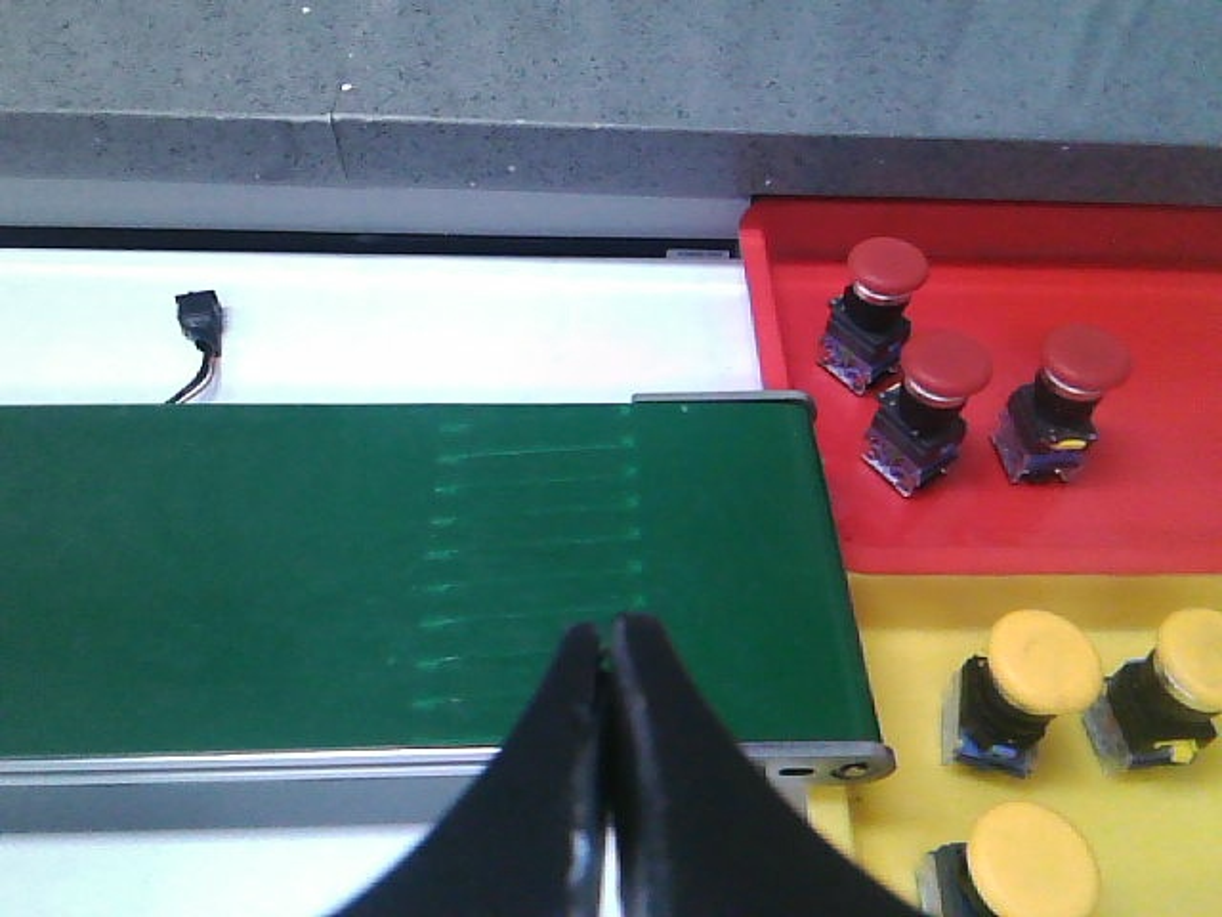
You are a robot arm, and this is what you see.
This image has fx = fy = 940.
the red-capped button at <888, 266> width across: 35 mm.
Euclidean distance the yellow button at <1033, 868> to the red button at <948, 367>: 201 mm.
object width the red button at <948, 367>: 37 mm.
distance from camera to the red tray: 555 mm.
